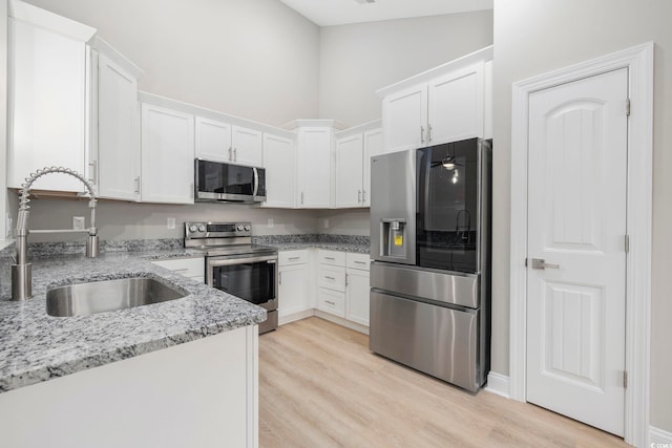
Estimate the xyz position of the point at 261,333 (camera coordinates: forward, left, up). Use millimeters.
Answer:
(3266, 787, -1161)

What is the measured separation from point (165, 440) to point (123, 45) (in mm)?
3459

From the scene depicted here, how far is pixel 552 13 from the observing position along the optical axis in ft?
6.42

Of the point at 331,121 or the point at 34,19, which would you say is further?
the point at 331,121

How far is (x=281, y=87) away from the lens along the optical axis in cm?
424

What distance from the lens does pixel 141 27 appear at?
3016 mm

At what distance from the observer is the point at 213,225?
136 inches

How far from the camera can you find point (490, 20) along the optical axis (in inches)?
121

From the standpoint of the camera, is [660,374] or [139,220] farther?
[139,220]

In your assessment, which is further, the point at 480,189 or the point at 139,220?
the point at 139,220

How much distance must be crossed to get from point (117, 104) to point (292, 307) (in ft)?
8.40

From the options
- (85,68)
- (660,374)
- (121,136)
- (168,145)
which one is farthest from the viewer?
(168,145)

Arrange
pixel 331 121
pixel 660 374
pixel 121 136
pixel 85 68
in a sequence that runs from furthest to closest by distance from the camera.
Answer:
pixel 331 121 > pixel 121 136 > pixel 85 68 > pixel 660 374

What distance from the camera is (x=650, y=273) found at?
163cm

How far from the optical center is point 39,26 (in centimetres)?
186

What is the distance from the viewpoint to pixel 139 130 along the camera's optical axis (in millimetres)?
2736

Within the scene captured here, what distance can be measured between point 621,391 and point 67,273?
10.1ft

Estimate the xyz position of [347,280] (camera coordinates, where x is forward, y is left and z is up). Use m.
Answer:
(3.46, -0.12, -0.64)

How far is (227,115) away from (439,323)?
2905 mm

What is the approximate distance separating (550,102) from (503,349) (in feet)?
5.58

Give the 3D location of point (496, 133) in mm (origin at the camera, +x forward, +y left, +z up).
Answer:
(2221, -1158, 653)

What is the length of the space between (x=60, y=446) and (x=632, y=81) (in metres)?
2.74

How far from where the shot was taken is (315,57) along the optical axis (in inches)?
183
